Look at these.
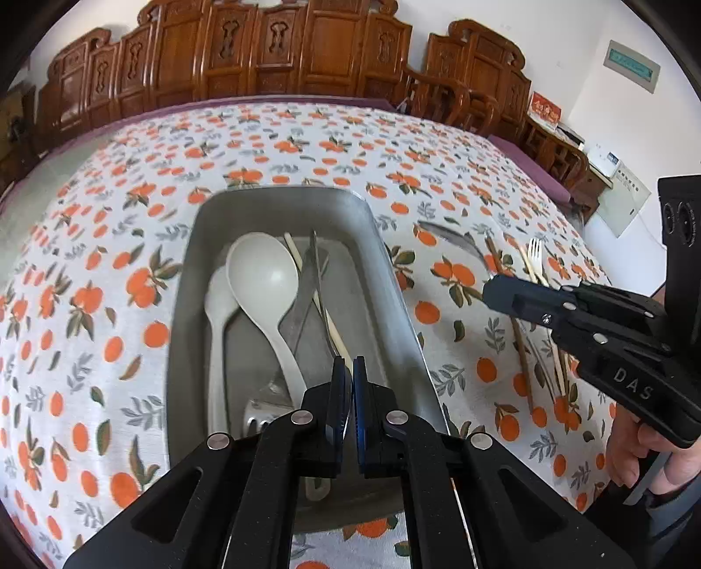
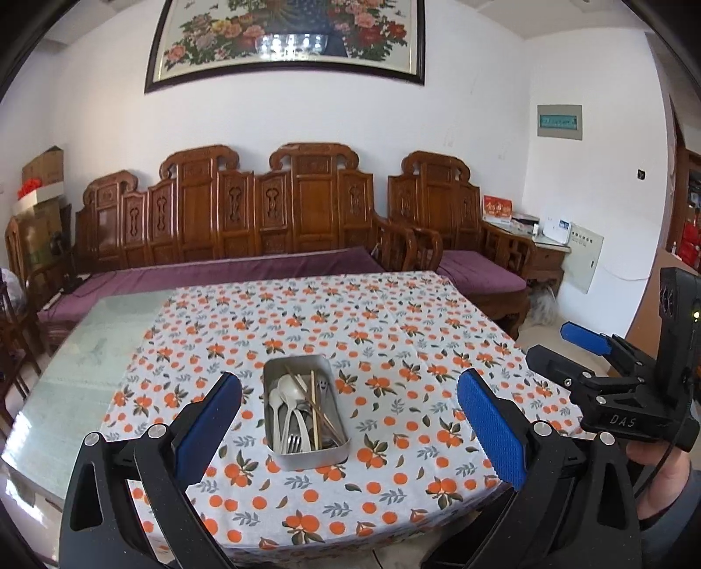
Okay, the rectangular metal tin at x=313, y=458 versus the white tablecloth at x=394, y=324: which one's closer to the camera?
the rectangular metal tin

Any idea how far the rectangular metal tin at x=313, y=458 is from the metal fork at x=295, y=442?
approximately 5.3 cm

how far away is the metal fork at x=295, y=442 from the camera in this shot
approximately 36.5 cm

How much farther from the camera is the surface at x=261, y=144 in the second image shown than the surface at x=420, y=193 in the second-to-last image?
101.9 cm

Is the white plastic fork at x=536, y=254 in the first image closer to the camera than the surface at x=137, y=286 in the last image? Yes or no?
yes

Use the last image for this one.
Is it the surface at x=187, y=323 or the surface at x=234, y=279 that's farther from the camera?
the surface at x=234, y=279

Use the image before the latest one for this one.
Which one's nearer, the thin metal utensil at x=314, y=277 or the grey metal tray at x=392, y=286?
the grey metal tray

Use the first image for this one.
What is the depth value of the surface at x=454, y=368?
approximately 18.5 cm

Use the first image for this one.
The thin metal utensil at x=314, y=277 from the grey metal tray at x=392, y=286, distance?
approximately 7.4 cm

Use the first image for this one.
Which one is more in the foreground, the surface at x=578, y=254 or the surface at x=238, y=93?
the surface at x=578, y=254

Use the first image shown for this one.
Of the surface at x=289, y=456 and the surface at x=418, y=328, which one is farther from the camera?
the surface at x=418, y=328

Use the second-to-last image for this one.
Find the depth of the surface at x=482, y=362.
approximately 19.1 cm

